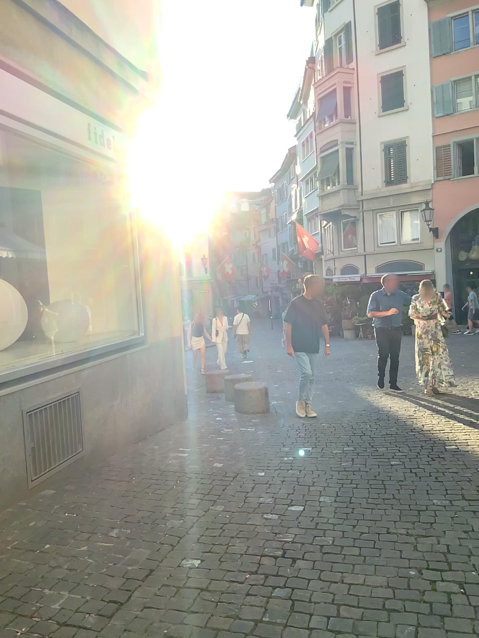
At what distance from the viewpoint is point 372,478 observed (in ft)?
13.6

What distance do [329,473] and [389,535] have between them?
4.07ft

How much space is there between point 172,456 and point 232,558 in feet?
6.88

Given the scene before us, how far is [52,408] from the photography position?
13.9ft

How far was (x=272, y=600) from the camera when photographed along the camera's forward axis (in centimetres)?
248

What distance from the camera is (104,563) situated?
2877 mm

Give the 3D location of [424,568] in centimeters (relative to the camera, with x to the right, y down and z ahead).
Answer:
(95, 131, 271)

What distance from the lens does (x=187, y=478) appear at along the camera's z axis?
14.1 ft

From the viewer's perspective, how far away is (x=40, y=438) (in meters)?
4.08

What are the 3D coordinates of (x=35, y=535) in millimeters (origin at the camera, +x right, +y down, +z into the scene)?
(-1227, 1351, 3205)

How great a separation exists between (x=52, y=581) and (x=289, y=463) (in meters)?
2.41

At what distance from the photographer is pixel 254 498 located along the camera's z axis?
3.82 m

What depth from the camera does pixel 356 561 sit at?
2828 mm

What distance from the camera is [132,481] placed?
4211 mm

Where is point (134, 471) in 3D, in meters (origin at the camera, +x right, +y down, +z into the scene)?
(-0.87, 1.34, 4.46)
